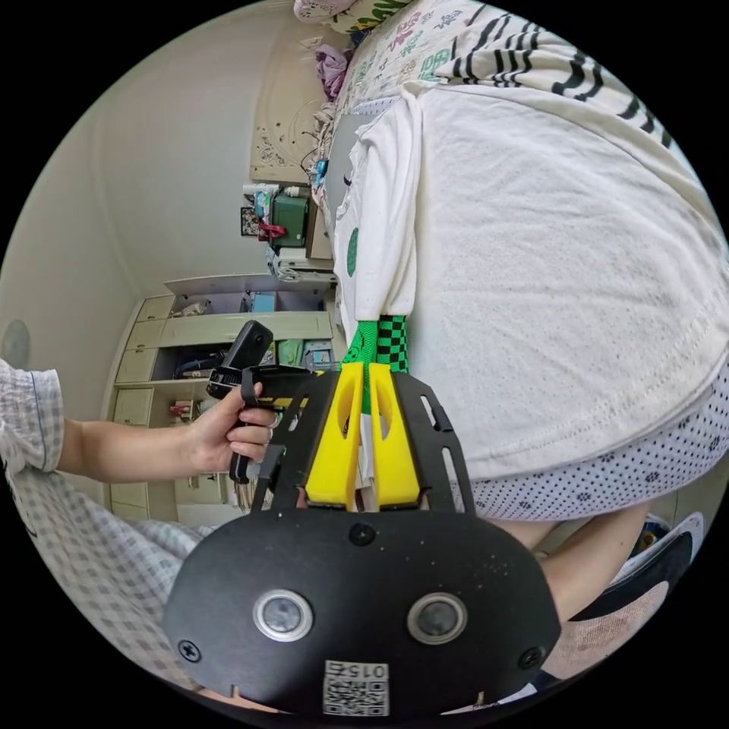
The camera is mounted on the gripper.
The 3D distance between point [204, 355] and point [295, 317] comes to 123 cm.
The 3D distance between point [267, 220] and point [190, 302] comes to 175 cm.
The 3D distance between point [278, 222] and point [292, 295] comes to 122 cm.
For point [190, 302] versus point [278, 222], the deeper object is point [190, 302].
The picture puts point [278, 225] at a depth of 161 cm.
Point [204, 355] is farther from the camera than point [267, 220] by 62 cm.
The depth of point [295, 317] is 250 cm.
